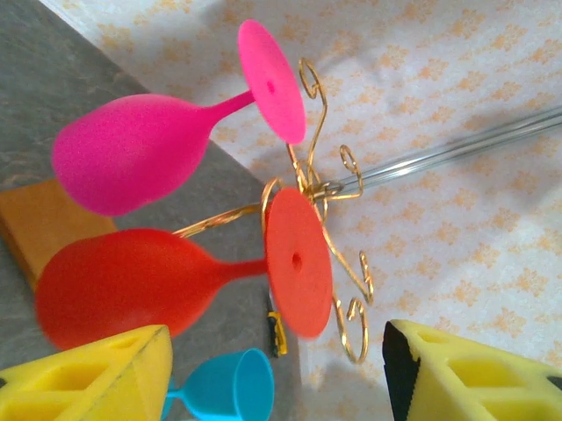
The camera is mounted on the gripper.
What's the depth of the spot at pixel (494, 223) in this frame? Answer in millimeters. about 770 millimeters
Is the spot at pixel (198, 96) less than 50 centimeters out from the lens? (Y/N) N
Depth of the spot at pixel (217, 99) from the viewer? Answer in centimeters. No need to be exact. about 68 centimeters
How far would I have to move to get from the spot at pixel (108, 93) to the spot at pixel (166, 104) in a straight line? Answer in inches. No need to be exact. about 15 inches
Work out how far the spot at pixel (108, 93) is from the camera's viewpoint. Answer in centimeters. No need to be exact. about 55 centimeters
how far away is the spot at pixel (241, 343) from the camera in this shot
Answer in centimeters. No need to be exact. about 67 centimeters
